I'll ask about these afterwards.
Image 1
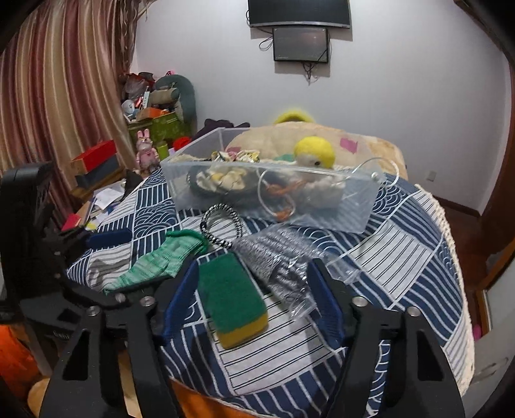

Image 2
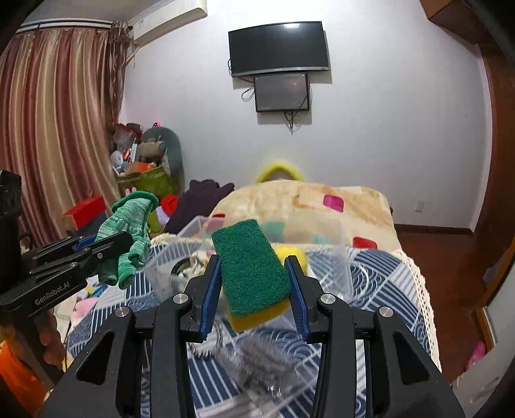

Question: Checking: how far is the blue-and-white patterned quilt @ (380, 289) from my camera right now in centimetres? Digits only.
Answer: 21.5

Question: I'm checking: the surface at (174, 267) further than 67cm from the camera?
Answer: No.

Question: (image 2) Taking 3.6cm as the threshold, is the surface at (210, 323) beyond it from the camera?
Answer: Yes.

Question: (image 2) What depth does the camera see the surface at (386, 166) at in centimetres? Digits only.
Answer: 128.1

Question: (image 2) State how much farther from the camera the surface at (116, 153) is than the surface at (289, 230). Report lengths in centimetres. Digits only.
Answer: 125.4

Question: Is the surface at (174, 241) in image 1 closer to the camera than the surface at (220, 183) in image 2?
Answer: Yes.

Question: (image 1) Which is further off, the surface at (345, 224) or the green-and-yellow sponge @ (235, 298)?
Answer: surface at (345, 224)

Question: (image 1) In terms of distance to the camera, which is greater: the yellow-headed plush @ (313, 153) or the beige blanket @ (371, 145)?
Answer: beige blanket

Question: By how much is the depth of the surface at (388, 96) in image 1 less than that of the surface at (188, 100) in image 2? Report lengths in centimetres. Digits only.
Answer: 49.6

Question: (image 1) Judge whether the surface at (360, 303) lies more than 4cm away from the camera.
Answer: Yes.

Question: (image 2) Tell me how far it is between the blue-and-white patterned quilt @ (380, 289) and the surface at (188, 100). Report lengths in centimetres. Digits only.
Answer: 185.8

